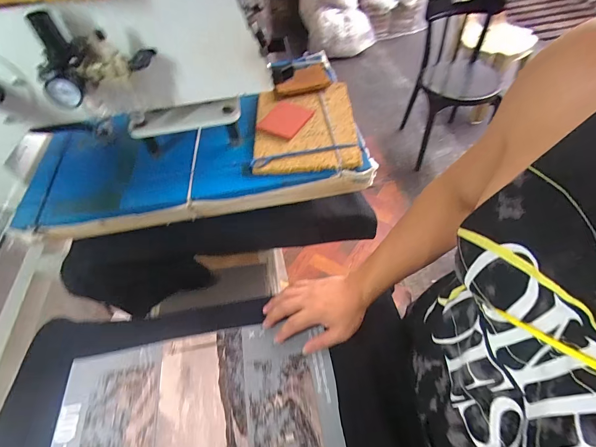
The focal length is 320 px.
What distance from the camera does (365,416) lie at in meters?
0.585

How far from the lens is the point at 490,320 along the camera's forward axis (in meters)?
0.273

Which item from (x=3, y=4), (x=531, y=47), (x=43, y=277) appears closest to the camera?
(x=3, y=4)

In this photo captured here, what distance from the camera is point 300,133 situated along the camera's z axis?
2.019 ft

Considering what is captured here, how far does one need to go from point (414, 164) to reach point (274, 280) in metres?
1.705

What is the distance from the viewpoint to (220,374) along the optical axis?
1.601 feet

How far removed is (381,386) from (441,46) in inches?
77.86

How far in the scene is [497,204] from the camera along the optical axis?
0.253 m

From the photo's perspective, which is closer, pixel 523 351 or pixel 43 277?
pixel 523 351

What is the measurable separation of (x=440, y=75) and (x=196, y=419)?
7.480 feet

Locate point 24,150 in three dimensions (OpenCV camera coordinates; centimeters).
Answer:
(-52.4, -13.9, 61.9)

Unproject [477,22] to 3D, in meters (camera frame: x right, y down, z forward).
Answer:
(1.060, -1.189, 1.911)

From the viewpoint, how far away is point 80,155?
64.0 centimetres

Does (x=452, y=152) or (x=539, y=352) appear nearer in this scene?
(x=539, y=352)

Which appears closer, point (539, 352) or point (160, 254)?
point (539, 352)

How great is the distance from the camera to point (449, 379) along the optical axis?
1.123ft

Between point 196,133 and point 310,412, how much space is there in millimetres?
483

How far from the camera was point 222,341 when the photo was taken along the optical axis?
518 millimetres

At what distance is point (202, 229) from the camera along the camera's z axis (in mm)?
669

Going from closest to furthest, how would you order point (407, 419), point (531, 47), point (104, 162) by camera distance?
point (407, 419)
point (104, 162)
point (531, 47)

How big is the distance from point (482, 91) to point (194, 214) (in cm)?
216.6

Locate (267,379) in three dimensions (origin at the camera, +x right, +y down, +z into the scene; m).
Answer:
(-0.044, 0.232, 0.479)

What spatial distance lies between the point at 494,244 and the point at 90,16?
0.545 meters
